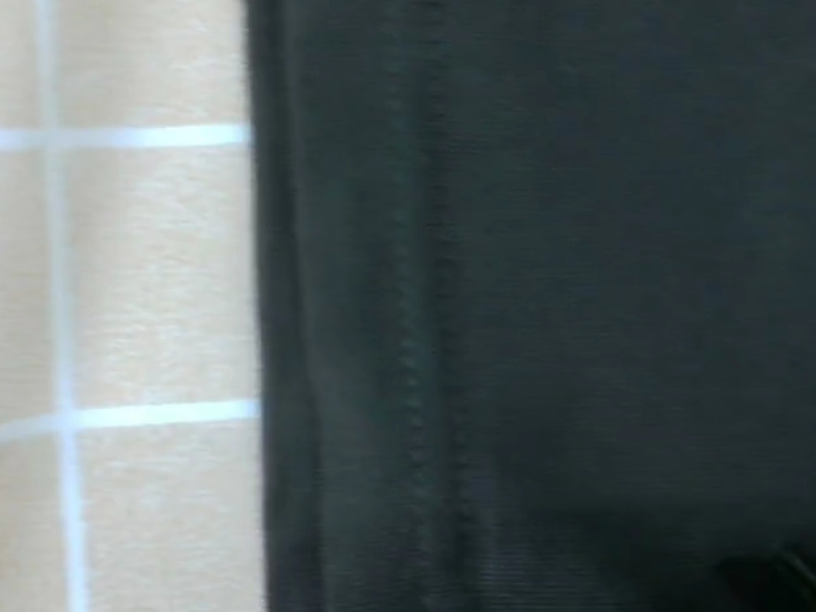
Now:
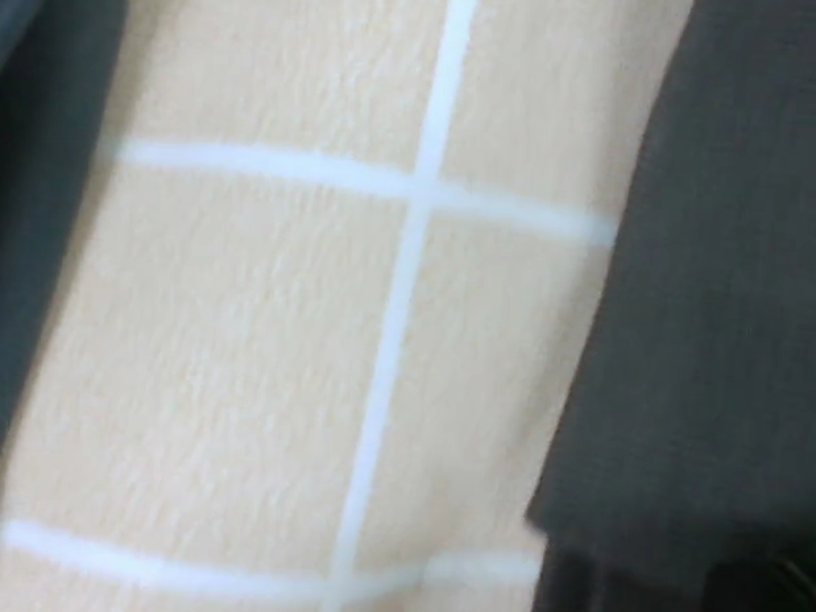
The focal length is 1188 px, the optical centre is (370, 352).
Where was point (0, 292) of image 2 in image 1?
out of view
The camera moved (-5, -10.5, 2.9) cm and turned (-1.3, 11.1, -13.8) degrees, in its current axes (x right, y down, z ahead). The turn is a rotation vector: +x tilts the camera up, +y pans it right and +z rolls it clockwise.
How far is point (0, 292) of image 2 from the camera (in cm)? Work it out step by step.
In image 1: out of view, so can't triangulate
Estimated depth ≈ 10.6 cm
